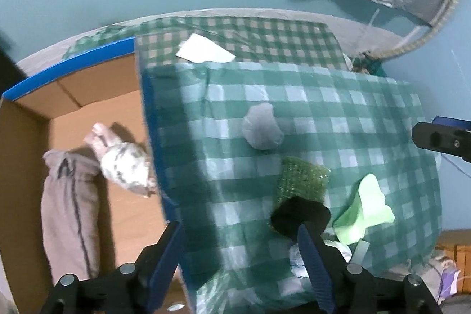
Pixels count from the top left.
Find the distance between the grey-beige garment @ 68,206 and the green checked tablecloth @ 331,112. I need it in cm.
42.1 cm
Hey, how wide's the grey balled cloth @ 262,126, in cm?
5.0 cm
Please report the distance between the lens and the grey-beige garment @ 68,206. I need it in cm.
20.5 cm
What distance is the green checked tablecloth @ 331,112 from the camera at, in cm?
35.4 cm
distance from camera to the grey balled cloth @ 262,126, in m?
0.287 m
